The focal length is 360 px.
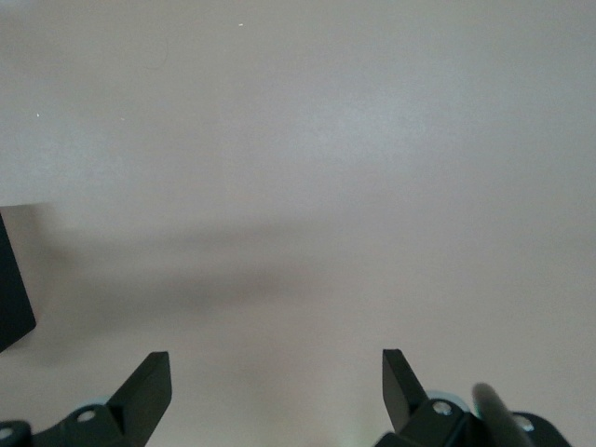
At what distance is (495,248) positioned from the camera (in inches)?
23.38

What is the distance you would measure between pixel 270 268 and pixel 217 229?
11.0cm

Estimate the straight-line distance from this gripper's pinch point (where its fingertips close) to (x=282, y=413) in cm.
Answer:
56.5

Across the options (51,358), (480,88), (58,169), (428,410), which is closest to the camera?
(428,410)

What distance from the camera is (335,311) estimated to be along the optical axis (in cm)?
61.8

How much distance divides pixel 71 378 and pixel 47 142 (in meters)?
0.422

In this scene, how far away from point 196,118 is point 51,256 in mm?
349

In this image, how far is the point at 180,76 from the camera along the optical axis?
564mm

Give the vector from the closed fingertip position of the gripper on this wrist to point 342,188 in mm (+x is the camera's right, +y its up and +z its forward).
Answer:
(79, 119, 421)

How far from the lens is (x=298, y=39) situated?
551 mm

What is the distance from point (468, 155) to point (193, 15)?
0.482 metres

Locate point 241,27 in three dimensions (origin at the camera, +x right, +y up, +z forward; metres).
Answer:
(-0.090, 0.304, 0.550)

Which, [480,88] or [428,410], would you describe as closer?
[428,410]

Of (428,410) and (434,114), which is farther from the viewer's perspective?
(434,114)

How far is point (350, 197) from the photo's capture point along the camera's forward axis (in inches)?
23.12

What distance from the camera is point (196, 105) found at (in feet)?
1.871

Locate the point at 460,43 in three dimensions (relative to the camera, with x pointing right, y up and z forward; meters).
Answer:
(0.244, 0.277, 0.545)

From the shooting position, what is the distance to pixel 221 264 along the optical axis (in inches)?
24.03

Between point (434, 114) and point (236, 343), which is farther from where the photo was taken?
point (236, 343)

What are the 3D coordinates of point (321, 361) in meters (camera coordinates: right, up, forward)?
(0.038, -0.241, 0.634)

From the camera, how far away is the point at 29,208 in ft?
1.976

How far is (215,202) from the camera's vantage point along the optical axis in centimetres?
59.4

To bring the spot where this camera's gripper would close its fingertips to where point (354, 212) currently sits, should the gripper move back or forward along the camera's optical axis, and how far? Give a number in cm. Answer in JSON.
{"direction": "forward", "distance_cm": 42.7}

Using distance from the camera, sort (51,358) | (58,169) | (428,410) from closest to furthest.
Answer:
1. (428,410)
2. (58,169)
3. (51,358)

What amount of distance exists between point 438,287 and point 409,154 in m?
0.229

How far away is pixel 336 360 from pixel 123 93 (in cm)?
57.0

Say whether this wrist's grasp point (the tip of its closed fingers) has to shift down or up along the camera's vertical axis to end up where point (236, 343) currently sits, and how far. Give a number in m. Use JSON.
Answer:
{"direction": "down", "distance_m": 0.148}
